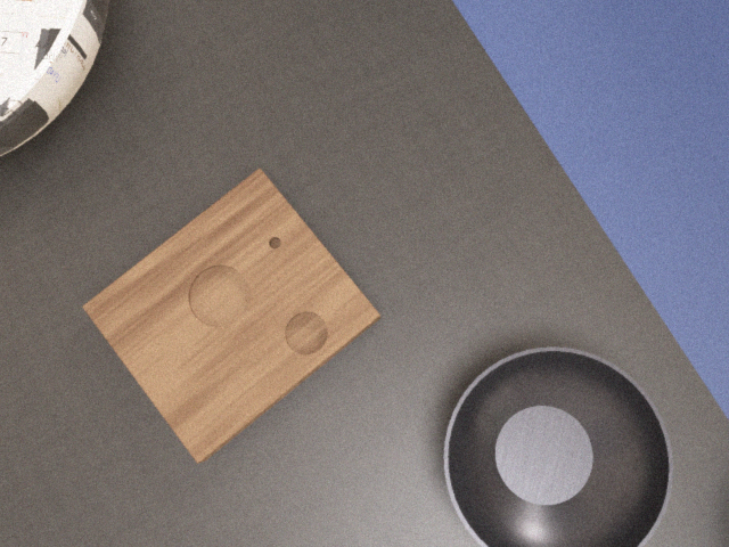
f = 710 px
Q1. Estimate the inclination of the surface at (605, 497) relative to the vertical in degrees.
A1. 56 deg

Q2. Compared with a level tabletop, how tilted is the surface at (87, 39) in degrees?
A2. 84 deg

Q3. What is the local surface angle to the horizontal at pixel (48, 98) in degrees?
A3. 84 deg

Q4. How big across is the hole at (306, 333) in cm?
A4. 2 cm

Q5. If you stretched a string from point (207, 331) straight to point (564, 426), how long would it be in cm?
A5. 18 cm

